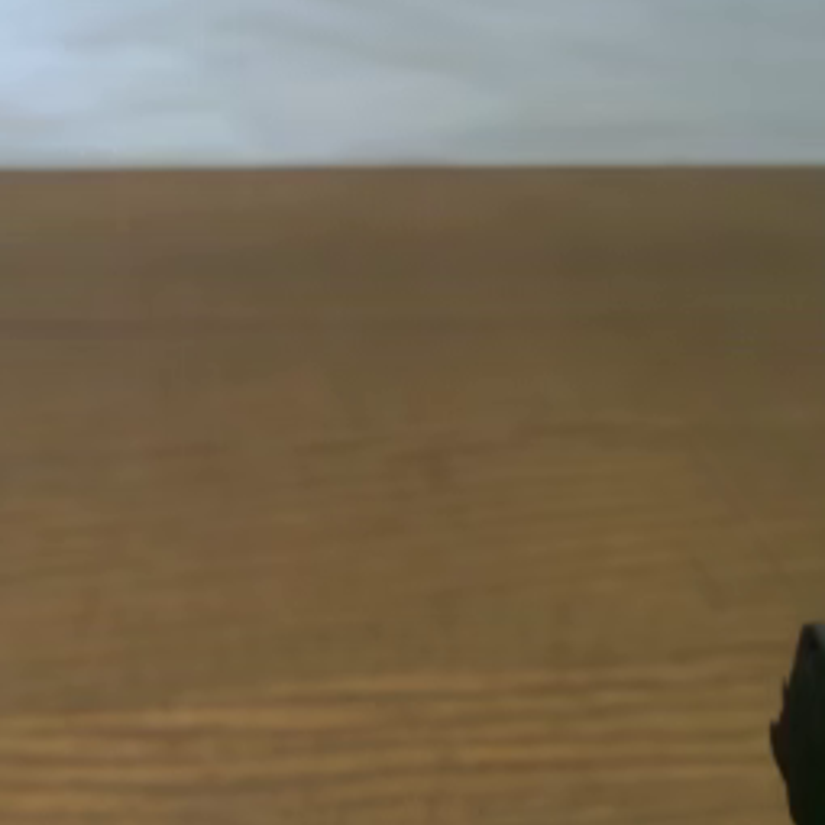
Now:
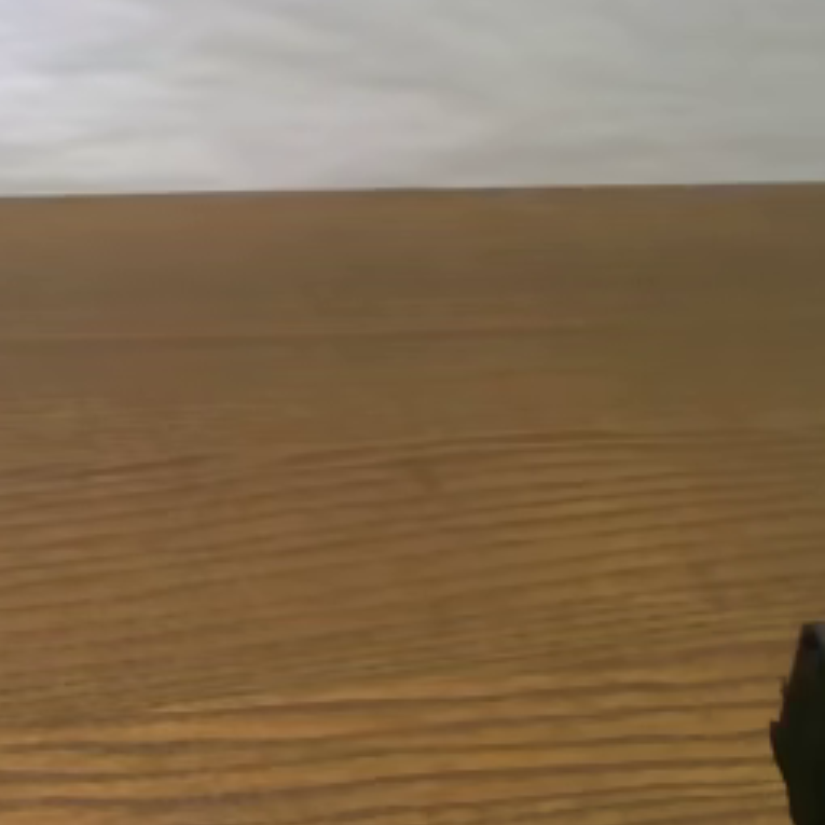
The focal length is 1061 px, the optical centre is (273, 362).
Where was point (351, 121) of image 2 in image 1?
[370, 99]
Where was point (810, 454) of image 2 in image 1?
[812, 452]
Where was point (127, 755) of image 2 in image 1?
[146, 741]
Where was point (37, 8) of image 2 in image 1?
out of view
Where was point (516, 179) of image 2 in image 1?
[533, 158]
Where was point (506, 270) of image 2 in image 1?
[521, 254]
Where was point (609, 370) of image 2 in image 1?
[619, 361]
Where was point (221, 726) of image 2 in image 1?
[235, 714]
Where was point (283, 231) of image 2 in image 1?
[301, 210]
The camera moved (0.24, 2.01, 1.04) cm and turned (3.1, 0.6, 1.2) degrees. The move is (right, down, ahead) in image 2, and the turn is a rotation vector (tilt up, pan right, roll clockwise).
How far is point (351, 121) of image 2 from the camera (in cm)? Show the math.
Same point in image 1: (370, 99)
Lens distortion: small
Without the rotation = (370, 99) rotated by (-3.1, -0.6, -1.2) degrees = (353, 158)
Disparity in y = 158 - 121 = 37 px
Pixels from centre = 158 - 362 = -204 px
Depth = (focal length * move down - pixels from centre * move ahead) / disparity = (1061 * 2.01 - (-204) * 1.04) / 37 = (2132.61 - (-212.16)) / 37 = 2344.77 / 37 = 63.4 cm
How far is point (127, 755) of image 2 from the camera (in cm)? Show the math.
Same point in image 1: (146, 741)
Lens distortion: small
Without the rotation = (146, 741) rotated by (-3.1, -0.6, -1.2) degrees = (141, 810)
Disparity in y = 810 - 755 = 55 px
Pixels from centre = 810 - 362 = 448 px
Depth = (focal length * move down - pixels from centre * move ahead) / disparity = (1061 * 2.01 - 448 * 1.04) / 55 = (2132.61 - 465.92) / 55 = 1666.69 / 55 = 30.3 cm
